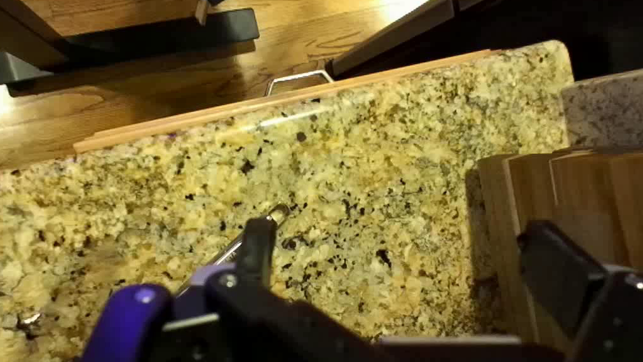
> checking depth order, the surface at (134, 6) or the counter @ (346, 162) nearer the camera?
The counter @ (346, 162)
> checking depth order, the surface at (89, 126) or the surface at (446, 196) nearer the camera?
The surface at (446, 196)
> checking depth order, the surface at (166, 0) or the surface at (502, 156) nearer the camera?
The surface at (502, 156)
